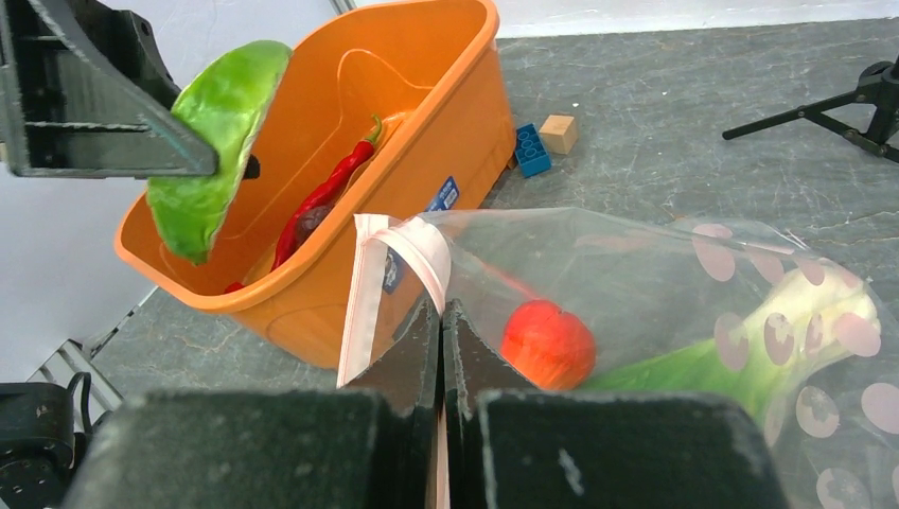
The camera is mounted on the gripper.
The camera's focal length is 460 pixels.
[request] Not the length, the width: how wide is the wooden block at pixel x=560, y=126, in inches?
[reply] 1.6 in
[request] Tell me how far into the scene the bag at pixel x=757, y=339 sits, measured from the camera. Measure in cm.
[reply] 31.4 cm
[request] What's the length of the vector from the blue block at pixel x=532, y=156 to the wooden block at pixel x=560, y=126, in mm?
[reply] 44 mm
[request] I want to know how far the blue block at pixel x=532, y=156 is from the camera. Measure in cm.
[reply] 49.3 cm
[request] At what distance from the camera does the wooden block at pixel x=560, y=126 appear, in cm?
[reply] 49.2 cm
